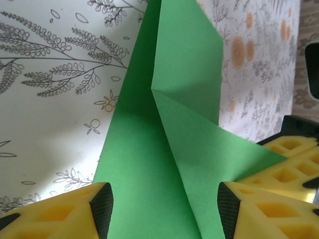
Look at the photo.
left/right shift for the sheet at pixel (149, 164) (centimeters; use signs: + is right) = -1.0
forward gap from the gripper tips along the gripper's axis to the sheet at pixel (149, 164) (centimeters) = 4.2
